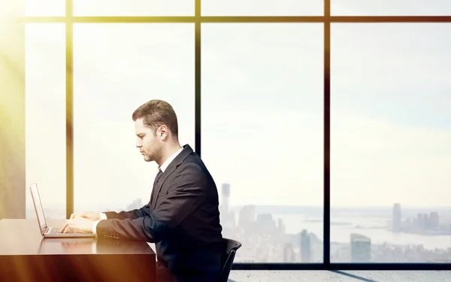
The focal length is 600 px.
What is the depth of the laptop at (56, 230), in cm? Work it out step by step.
Edge pixels: (32, 183), (92, 237)
Physical size ≈ 34.9 cm
Apparent size = √((92 − 32)² + (237 − 183)²) = 81 px
Depth = focal length × physical size ÷ apparent size = 600 × 34.9 ÷ 81 = 258.5 cm
